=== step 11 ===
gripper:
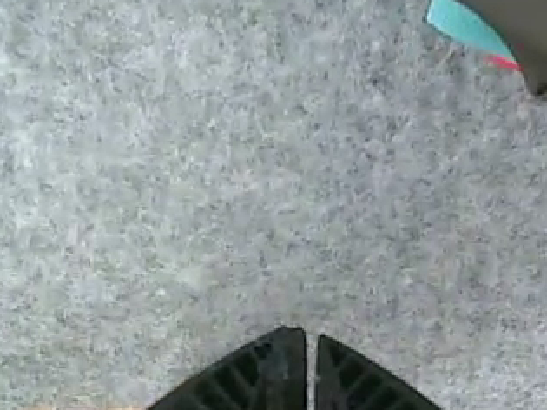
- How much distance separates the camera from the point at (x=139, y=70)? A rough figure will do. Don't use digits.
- Twenty centimetres.
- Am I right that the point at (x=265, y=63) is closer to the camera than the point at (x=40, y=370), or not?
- Yes.
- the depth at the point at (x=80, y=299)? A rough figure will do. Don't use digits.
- Twenty-three centimetres.
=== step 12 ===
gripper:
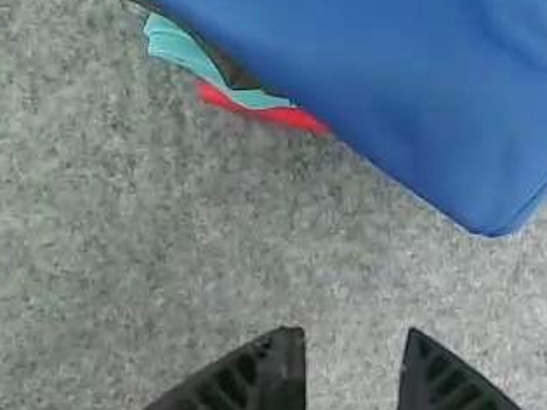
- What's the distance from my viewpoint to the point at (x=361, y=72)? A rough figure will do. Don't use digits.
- Twenty centimetres.
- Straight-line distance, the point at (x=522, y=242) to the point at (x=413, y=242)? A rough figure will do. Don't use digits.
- Five centimetres.
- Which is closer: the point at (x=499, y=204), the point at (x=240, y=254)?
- The point at (x=499, y=204).
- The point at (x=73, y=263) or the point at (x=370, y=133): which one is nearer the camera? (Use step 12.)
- The point at (x=370, y=133).
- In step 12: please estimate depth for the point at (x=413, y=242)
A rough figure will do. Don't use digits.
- Twenty-eight centimetres.
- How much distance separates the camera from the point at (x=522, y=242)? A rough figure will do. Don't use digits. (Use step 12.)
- Twenty-nine centimetres.
